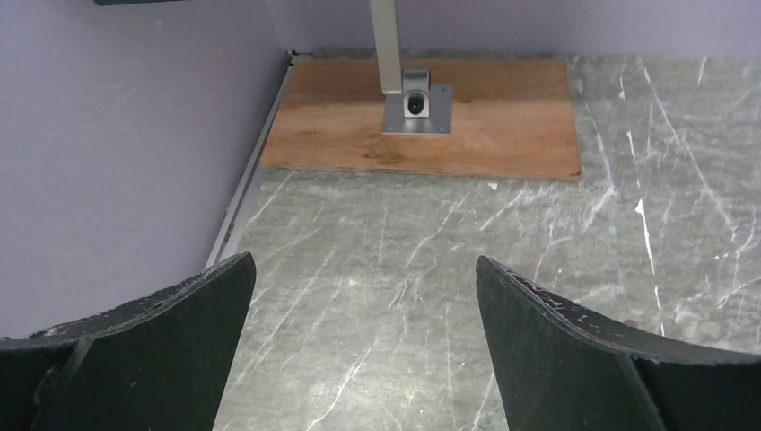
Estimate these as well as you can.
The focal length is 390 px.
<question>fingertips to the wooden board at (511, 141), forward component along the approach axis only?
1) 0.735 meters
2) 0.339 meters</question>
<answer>2</answer>
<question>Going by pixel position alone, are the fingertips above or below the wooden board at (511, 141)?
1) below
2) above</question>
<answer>1</answer>
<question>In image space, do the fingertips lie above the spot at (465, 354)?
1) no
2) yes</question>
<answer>2</answer>
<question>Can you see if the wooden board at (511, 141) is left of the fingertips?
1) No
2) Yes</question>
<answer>1</answer>
